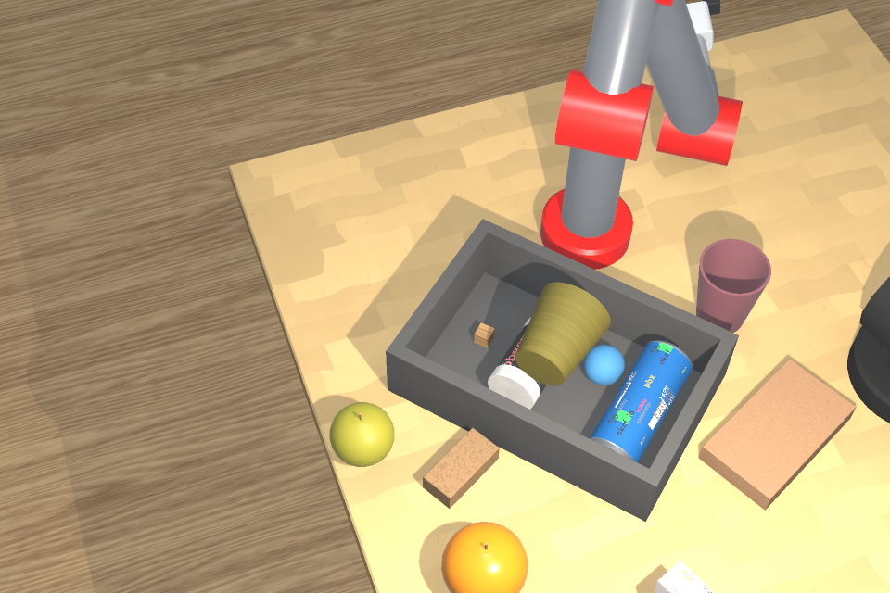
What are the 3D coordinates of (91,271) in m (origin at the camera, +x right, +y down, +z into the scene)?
(-0.705, -0.051, 2.601)

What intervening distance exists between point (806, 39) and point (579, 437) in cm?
72.5

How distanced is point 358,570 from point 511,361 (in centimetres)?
101.1

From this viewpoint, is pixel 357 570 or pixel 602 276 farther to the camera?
pixel 357 570

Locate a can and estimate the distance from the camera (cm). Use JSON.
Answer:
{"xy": [643, 399], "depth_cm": 130.0}

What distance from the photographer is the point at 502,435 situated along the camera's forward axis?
1316mm

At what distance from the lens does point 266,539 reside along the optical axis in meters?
2.27

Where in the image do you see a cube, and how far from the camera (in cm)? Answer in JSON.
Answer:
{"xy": [484, 335], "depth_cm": 139.4}

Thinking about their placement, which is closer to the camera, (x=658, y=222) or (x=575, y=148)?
(x=575, y=148)

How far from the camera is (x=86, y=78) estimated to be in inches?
114.70

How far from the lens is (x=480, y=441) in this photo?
1.31m

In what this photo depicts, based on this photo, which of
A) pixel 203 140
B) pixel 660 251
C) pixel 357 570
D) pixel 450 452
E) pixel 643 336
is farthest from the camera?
pixel 203 140

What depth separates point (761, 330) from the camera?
1426 millimetres

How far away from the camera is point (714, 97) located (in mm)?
1482

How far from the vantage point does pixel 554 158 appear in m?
1.57

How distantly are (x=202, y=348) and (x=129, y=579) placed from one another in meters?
0.48

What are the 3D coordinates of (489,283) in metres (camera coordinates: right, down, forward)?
(0.049, -0.014, 1.455)

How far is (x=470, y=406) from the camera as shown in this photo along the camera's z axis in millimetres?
1306

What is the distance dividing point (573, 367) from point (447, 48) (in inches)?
71.36
